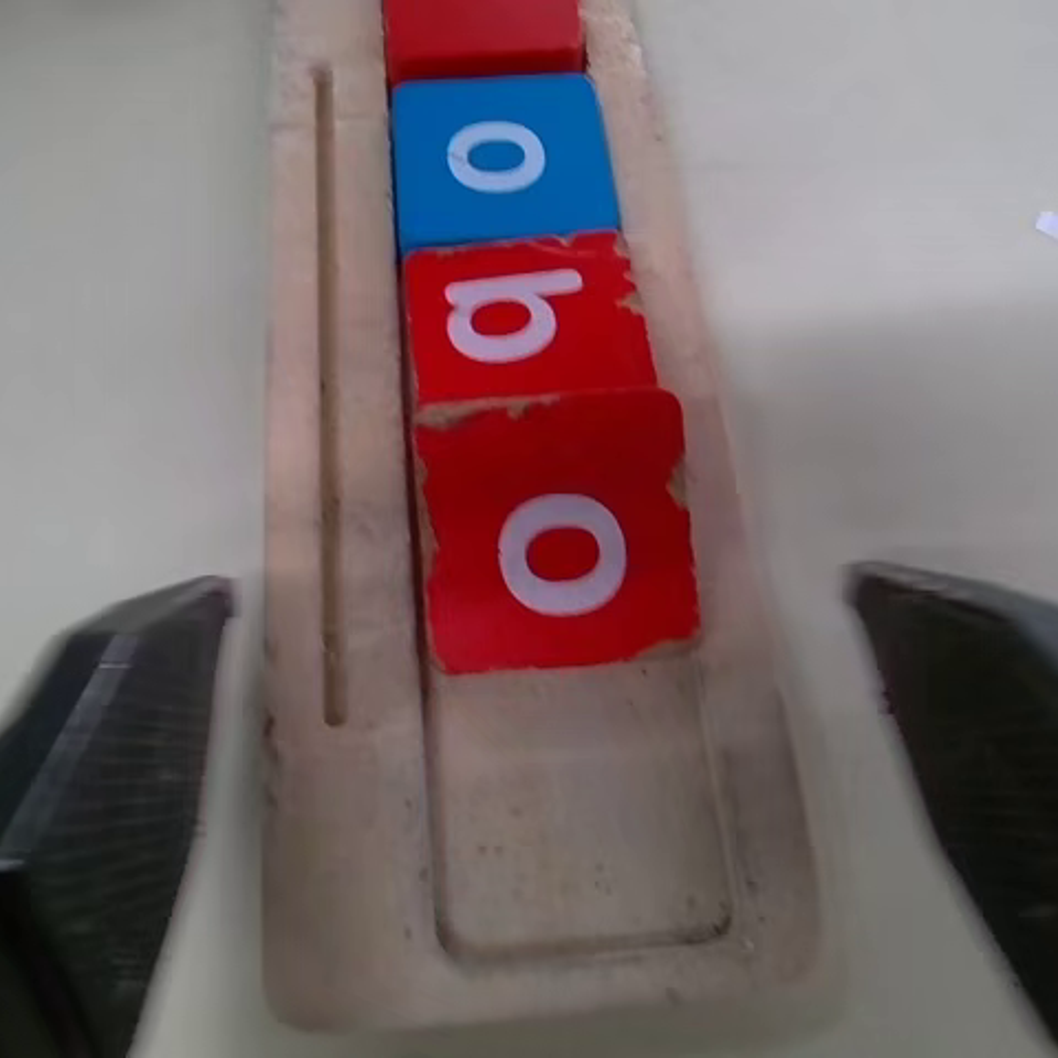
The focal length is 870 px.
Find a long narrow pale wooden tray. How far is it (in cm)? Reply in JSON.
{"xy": [578, 838], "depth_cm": 9.3}
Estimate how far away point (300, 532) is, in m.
0.107
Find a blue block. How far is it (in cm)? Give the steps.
Location: (501, 155)
Endpoints: (394, 169), (607, 145)
Span in the image = sqrt((607 - 394)^2 + (169 - 145)^2) = 214 px
Real span ≈ 3.1 cm
Depth = focal length * real span / span in the image = 870 * 3.1 / 214 = 12.6 cm
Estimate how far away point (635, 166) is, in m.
0.130
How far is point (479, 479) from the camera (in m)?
0.098
